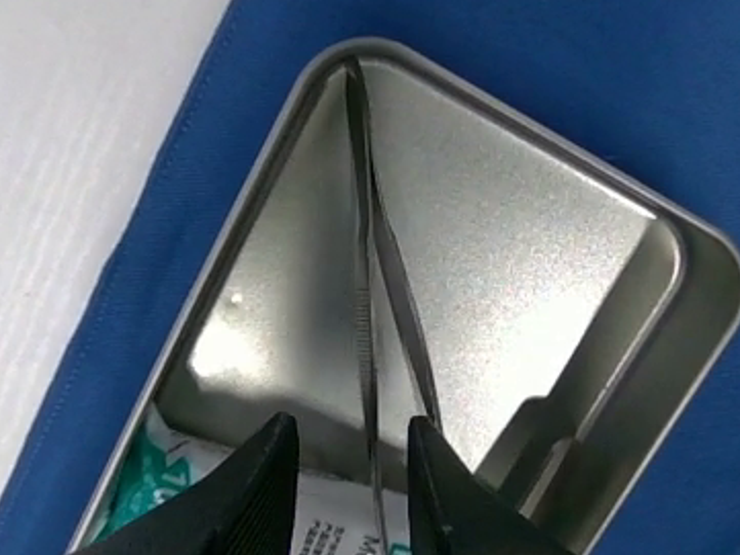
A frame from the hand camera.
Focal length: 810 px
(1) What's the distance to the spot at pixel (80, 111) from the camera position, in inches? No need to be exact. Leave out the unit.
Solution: 6
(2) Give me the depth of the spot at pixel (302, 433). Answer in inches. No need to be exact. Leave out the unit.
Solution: 7
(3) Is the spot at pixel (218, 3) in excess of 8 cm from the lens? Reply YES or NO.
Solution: YES
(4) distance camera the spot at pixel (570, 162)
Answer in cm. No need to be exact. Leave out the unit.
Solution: 16
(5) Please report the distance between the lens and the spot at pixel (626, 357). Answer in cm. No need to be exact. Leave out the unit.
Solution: 17
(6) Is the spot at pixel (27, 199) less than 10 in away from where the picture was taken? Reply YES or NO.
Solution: YES
